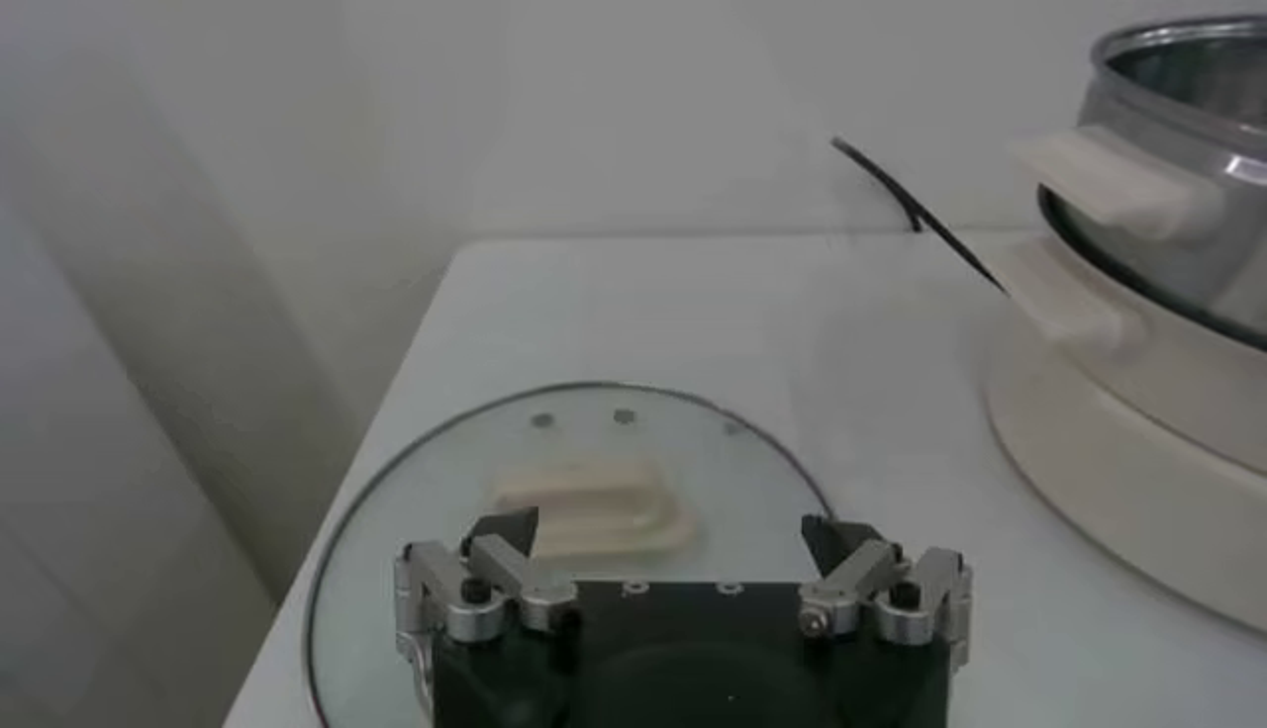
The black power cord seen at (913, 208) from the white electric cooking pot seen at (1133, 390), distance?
32.1cm
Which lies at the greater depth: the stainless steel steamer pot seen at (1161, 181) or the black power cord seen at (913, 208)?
The black power cord
